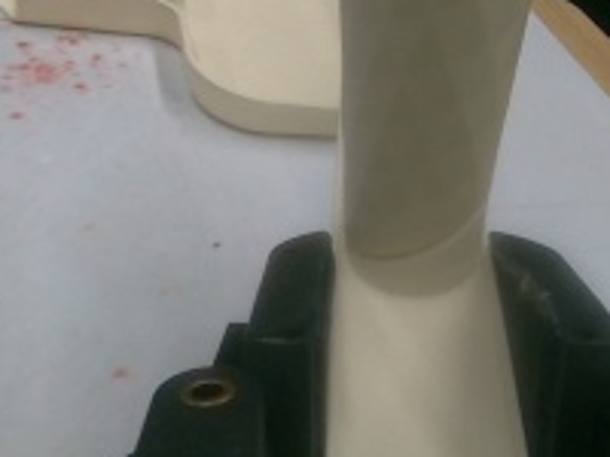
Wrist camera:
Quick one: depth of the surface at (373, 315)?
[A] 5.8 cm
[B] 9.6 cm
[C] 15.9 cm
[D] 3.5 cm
[B] 9.6 cm
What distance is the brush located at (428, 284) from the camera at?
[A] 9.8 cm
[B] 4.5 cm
[A] 9.8 cm
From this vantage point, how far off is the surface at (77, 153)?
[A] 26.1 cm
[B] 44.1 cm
[A] 26.1 cm
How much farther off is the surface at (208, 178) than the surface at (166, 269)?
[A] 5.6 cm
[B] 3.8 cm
[B] 3.8 cm
